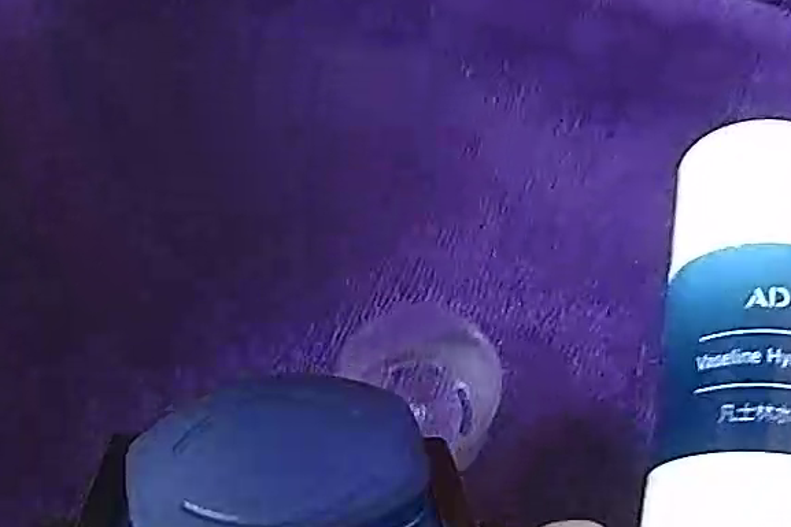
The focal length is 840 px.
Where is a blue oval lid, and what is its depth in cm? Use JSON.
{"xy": [272, 474], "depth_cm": 9.6}
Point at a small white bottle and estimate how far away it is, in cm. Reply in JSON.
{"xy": [751, 504], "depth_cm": 9.7}
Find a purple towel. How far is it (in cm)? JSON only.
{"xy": [218, 127], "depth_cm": 18.4}
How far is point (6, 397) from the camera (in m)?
0.159
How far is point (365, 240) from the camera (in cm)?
16.5
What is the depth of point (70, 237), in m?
0.176
